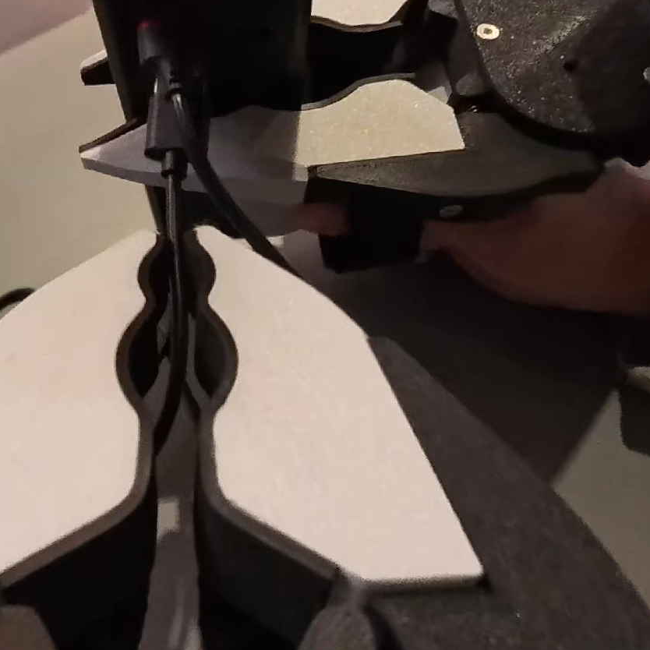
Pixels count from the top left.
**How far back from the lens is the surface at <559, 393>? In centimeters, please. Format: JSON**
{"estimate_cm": 27.9}

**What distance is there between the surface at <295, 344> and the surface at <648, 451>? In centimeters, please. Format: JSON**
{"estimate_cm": 22.3}

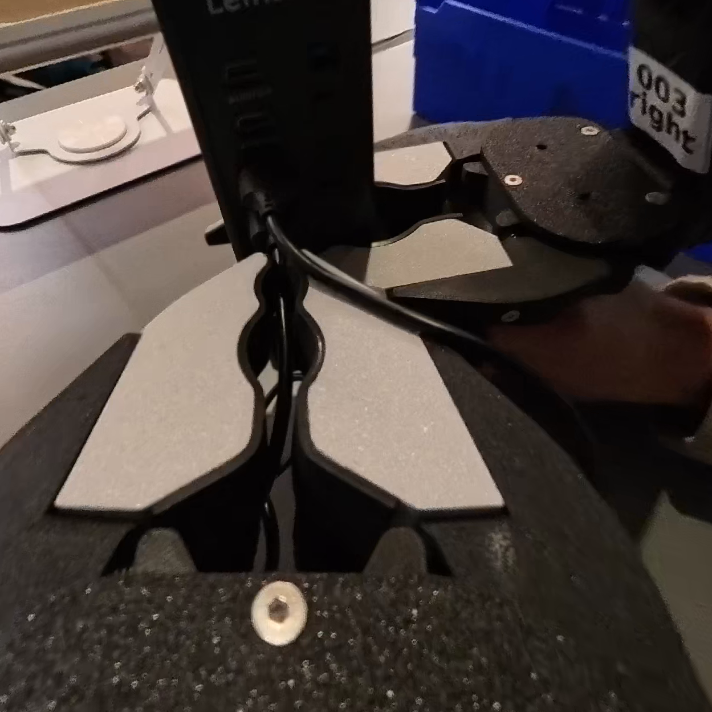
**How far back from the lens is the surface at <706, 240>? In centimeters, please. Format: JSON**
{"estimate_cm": 17.9}

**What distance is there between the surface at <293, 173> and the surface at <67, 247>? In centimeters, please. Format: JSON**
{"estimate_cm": 26.0}

